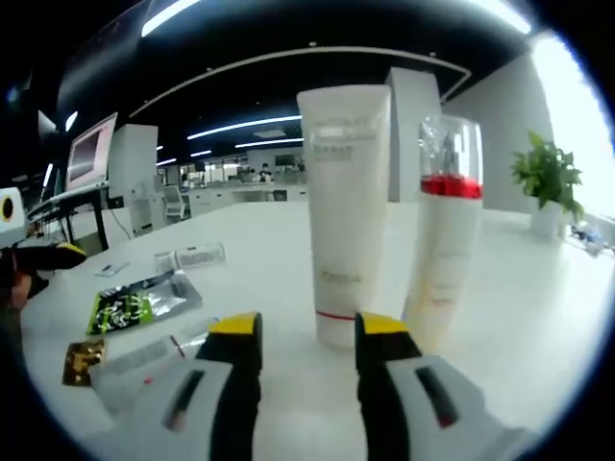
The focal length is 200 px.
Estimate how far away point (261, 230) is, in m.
0.498
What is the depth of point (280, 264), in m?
0.298
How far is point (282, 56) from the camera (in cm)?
201.4
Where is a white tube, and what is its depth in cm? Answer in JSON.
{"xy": [347, 119], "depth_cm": 10.4}
